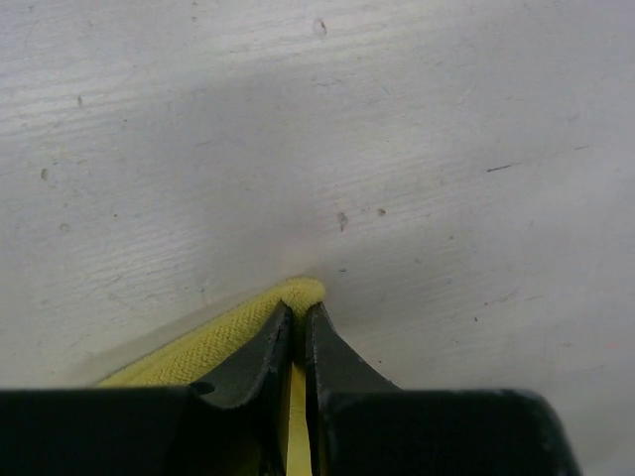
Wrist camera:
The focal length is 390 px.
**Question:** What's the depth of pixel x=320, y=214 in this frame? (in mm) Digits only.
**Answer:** 143

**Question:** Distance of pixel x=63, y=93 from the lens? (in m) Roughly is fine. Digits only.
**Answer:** 0.12

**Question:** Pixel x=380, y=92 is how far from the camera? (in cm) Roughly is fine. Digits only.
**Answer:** 13

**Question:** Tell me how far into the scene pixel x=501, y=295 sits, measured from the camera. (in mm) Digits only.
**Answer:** 168

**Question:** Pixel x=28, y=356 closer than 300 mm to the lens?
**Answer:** Yes

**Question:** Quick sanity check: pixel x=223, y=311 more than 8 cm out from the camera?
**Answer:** Yes

